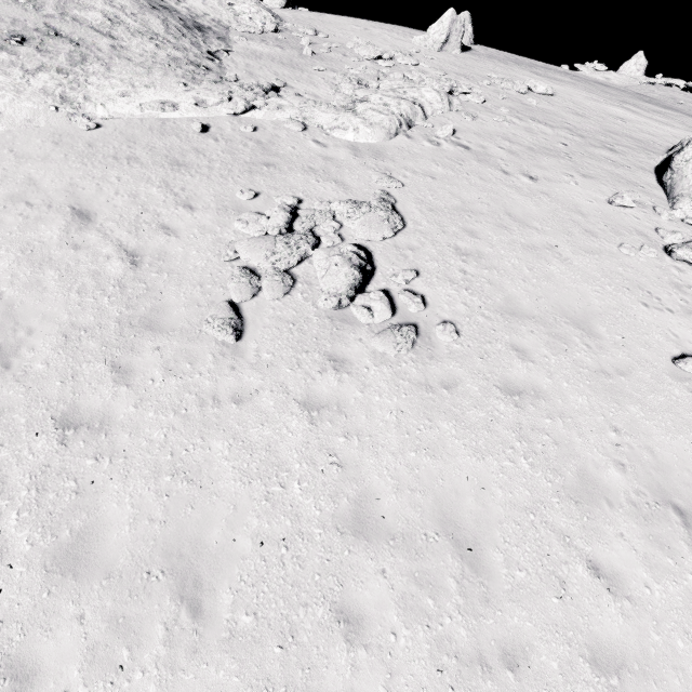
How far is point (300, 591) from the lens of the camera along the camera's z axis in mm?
5094

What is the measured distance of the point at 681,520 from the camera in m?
6.17

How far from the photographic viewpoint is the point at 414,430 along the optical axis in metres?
6.61

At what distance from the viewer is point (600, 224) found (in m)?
11.4

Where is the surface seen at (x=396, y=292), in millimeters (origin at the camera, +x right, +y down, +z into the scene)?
(1252, -1333, 8617)

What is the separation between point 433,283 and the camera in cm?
893

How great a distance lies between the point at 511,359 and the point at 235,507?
6382 mm

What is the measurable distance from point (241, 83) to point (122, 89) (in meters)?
4.56

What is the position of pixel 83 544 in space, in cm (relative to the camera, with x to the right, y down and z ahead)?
(-388, 294, 512)

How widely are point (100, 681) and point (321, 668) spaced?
281 cm

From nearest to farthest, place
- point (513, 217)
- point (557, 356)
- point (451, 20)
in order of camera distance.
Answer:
1. point (557, 356)
2. point (513, 217)
3. point (451, 20)

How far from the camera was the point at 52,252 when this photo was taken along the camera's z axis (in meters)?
8.16

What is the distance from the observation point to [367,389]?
276 inches

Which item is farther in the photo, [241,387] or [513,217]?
[513,217]

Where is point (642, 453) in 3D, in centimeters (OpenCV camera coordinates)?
(583, 211, 680)

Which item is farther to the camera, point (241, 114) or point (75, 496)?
point (241, 114)

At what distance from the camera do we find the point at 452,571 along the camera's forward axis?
542 cm

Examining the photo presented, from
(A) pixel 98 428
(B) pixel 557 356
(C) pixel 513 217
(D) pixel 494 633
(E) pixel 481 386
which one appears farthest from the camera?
(C) pixel 513 217

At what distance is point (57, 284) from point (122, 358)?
2.67 meters

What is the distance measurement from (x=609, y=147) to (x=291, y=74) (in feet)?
50.8

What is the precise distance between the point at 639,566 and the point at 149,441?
8501mm

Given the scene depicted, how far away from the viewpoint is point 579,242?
1062 cm

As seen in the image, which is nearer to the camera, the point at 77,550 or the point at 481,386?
the point at 77,550
